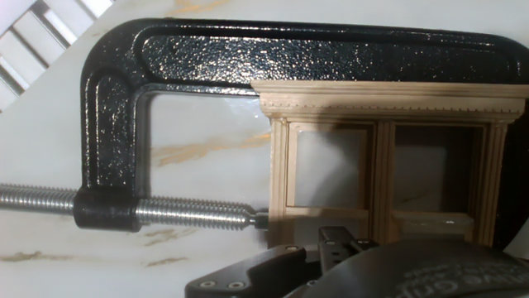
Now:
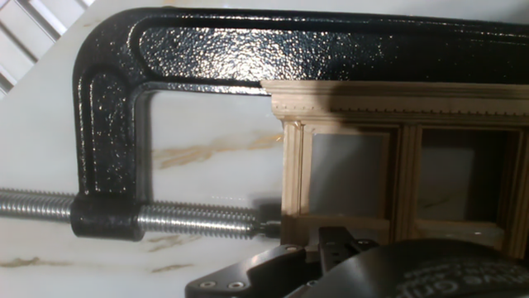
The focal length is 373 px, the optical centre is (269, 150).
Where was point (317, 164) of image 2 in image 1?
[302, 159]
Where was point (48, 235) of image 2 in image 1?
[50, 229]
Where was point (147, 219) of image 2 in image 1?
[145, 211]
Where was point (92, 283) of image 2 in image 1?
[90, 277]
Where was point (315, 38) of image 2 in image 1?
[299, 46]
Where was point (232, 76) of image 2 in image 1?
[225, 79]
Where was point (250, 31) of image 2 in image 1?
[241, 39]
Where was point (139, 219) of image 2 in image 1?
[137, 211]
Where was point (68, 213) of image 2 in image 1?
[71, 205]
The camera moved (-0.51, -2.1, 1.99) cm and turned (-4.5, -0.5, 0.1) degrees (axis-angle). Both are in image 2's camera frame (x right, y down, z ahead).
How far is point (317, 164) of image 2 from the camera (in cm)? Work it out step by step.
Same point in image 1: (302, 159)
Lens distortion: small
With the camera's turn undone = (302, 159) rotated by (4.5, 0.5, -0.1) degrees = (305, 130)
Parallax in y = 130 - 164 = -34 px
Pixels from centre = 130 - 150 = -20 px
Depth = (focal length · move down - pixels from centre · move ahead) / parallax = (373 · (-2.1) - (-20) · 1.99) / (-34) = (-783.3 - (-39.8)) / (-34) = -743.5 / (-34) = 21.9 cm
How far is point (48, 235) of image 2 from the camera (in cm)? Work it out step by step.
Same point in image 1: (50, 229)
Lens distortion: small
With the camera's turn undone = (50, 229) rotated by (4.5, 0.5, -0.1) degrees = (57, 199)
Parallax in y = 199 - 235 = -36 px
Pixels from centre = 199 - 150 = 49 px
Depth = (focal length · move down - pixels from centre · move ahead) / parallax = (373 · (-2.1) - 49 · 1.99) / (-36) = (-783.3 - 97.51) / (-36) = -880.81 / (-36) = 24.5 cm
